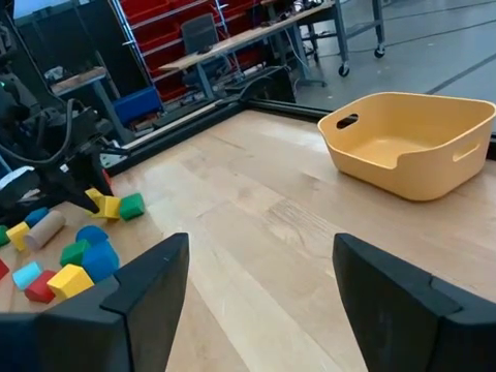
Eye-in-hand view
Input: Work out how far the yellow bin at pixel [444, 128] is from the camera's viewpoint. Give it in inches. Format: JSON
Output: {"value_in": 13.4}
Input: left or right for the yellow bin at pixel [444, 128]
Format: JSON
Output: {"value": "right"}
